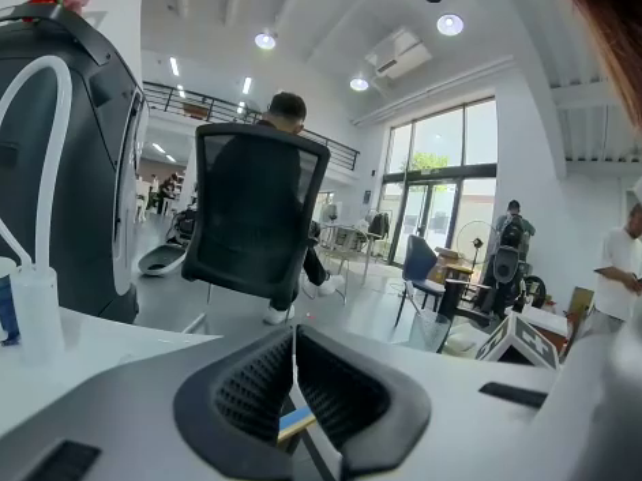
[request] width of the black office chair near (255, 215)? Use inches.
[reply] Maybe 17.4 in.
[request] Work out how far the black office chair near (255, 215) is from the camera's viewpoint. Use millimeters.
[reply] Approximately 769 mm.
